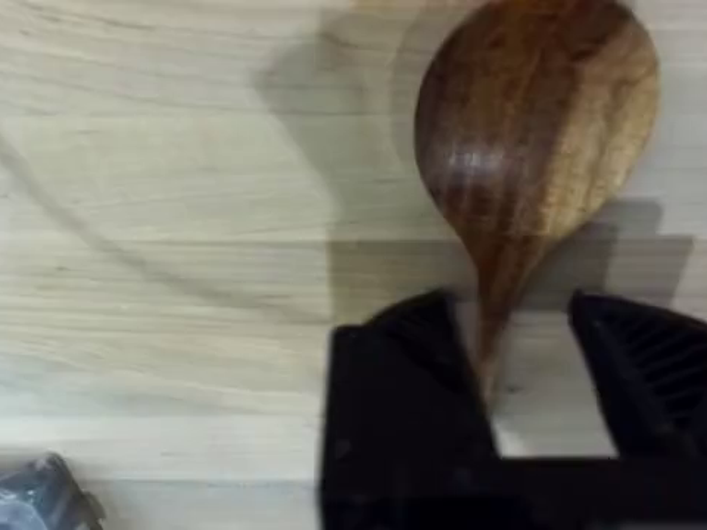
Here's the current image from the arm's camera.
the spot at pixel (659, 278) depth estimate: 19.6 cm
the spot at pixel (167, 205) camera distance: 19.6 cm
the spot at pixel (463, 149) distance to camera: 16.5 cm
the spot at pixel (114, 190) distance from viewpoint: 19.5 cm
distance camera to the spot at pixel (494, 364): 21.5 cm
depth order the spot at pixel (516, 359) vs the spot at pixel (242, 483) - farther: the spot at pixel (242, 483)
Euclidean the spot at pixel (494, 364)–the spot at pixel (167, 205): 13.9 cm
